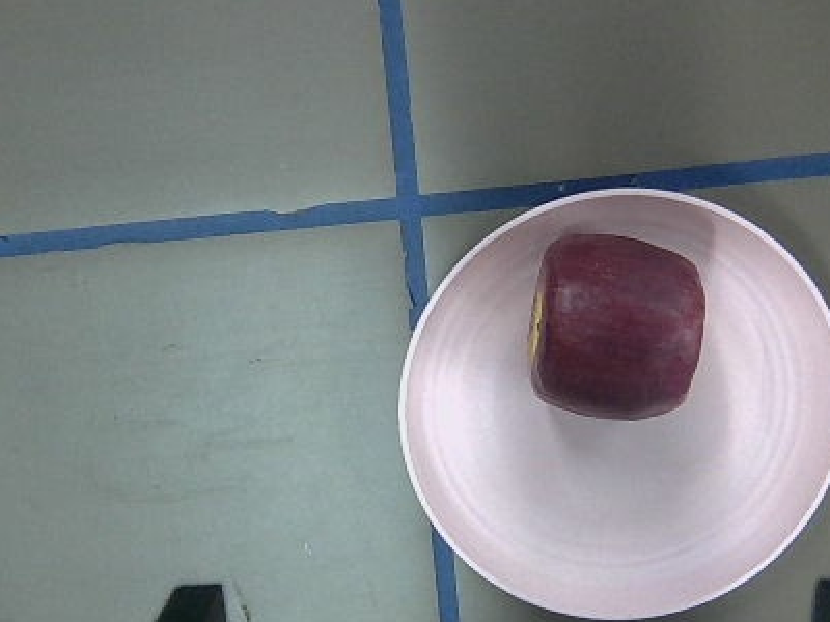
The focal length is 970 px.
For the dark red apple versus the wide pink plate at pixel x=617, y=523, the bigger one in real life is the wide pink plate.
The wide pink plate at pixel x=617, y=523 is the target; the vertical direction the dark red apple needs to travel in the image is down.
